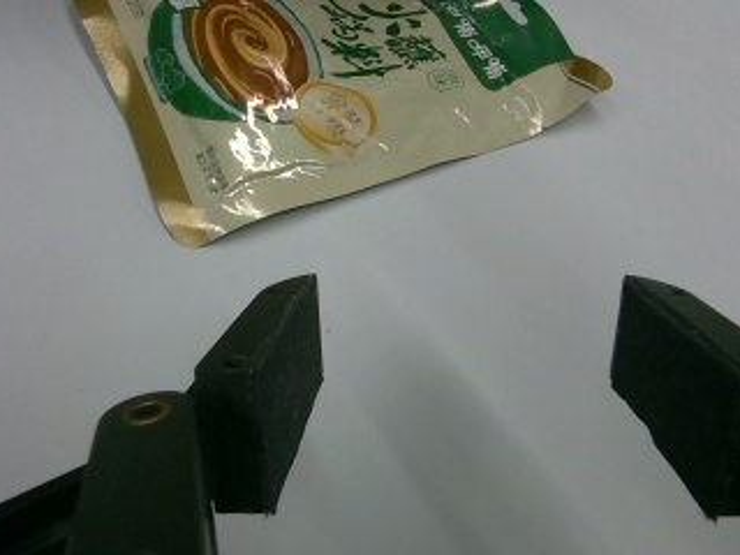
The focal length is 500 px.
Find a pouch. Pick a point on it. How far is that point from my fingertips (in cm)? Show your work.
Where the fingertips would meet: at (464, 306), depth ≈ 11.2 cm
Pouch: at (317, 70), depth ≈ 17.8 cm
Forward = object depth - fingertip depth = 17.8 - 11.2 = 6.6 cm
Right of the fingertips ≈ -4.7 cm
Down from the fingertips ≈ -8.0 cm
Straight-line distance = √(forward² + right² + down²) = √(6.6² + (-4.7)² + (-8.0)²) = 11.4 cm
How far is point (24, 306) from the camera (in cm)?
13.1
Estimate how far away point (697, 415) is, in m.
0.08
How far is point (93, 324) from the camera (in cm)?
13.2
